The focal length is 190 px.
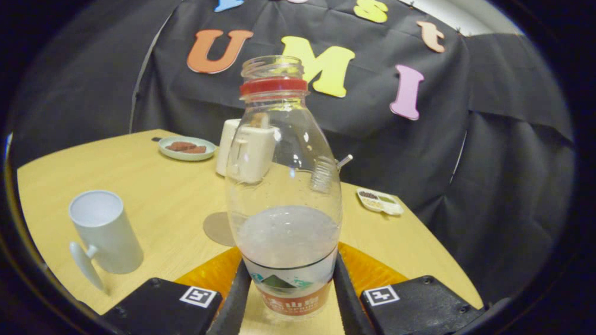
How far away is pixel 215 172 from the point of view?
1.692 feet

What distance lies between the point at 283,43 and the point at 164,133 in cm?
74.0

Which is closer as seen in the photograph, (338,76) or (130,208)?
(130,208)

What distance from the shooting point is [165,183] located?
1.271ft

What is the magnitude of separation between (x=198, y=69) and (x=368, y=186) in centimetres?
102.5

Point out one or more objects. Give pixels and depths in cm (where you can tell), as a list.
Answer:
- bottle [284, 199]: 8.5 cm
- bench [154, 185]: 36.3 cm
- coaster [218, 228]: 31.1 cm
- cup [104, 232]
- white block [249, 153]: 8.6 cm

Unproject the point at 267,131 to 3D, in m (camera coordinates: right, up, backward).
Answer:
(-0.013, 0.019, -0.085)

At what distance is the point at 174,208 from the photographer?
32.0 cm

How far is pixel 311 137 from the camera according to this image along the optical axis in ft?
0.295

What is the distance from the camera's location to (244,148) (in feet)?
0.285

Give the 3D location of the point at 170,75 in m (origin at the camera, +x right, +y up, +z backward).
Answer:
(-0.668, 0.564, -0.762)

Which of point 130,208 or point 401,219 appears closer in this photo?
point 130,208

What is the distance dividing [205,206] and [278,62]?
36.2 cm

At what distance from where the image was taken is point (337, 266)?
10.8 cm

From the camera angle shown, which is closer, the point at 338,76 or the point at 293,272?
the point at 293,272

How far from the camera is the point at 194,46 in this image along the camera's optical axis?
28.71 inches

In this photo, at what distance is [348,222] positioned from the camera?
1.459ft

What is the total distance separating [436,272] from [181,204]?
0.570 metres
